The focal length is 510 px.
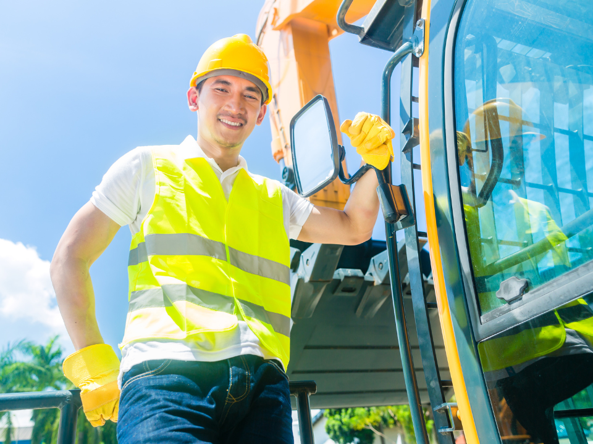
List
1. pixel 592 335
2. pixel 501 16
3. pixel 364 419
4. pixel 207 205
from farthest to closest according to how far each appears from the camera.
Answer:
pixel 364 419, pixel 207 205, pixel 501 16, pixel 592 335

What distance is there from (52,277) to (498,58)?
4.85 ft

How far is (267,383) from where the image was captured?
143cm

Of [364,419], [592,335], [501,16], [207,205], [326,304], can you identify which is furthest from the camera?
[364,419]

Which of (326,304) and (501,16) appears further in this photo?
(326,304)

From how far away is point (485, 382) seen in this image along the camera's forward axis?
4.03ft

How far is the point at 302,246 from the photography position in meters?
4.26

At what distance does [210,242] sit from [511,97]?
0.93 meters

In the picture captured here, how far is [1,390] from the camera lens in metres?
27.3

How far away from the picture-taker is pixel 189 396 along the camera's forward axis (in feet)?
4.14

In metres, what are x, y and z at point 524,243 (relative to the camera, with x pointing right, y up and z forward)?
(0.53, -0.05, 1.20)

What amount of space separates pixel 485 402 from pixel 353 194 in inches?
39.6

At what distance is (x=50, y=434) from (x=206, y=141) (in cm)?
2733

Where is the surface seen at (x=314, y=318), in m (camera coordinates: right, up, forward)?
(0.15, -0.79, 4.20)

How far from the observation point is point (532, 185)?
3.99 ft

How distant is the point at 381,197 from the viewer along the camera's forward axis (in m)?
1.61

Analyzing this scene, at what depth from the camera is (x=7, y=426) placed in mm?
25030

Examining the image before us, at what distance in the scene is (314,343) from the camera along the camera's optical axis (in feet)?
13.9

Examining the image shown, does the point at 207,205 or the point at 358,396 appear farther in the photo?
the point at 358,396

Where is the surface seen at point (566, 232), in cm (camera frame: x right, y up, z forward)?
(58, -2, 112)

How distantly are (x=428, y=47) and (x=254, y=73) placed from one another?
66cm

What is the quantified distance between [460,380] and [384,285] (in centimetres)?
297

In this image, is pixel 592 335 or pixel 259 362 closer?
pixel 592 335
